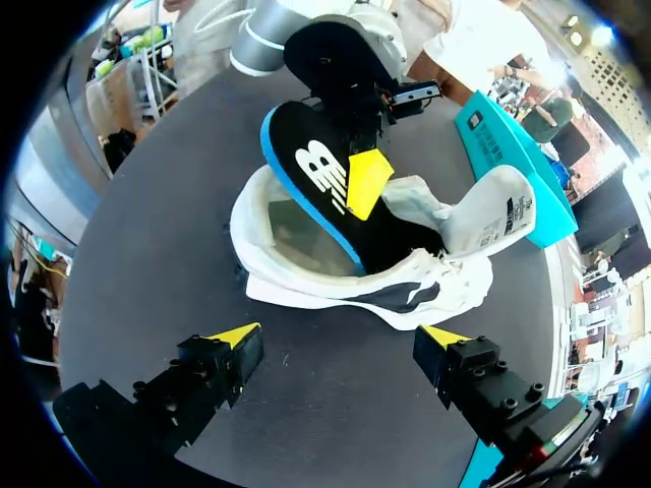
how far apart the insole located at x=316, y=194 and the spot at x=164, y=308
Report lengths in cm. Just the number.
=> 19.3
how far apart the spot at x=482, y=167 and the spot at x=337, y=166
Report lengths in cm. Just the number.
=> 42.1
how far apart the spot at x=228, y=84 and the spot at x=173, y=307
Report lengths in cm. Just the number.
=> 43.9
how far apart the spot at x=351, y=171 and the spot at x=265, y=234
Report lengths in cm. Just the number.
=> 6.2
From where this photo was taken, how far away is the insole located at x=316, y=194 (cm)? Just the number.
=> 9.8
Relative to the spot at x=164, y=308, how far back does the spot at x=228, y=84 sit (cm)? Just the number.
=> 15.1
